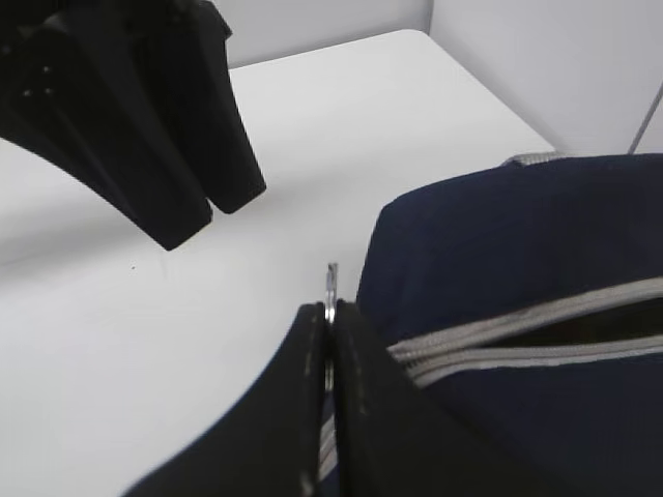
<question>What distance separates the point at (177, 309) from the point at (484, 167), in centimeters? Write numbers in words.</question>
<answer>Thirty-five centimetres.</answer>
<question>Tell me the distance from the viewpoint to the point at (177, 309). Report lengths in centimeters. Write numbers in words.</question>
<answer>Forty-five centimetres.</answer>
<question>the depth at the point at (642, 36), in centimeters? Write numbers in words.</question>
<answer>Forty-six centimetres.</answer>
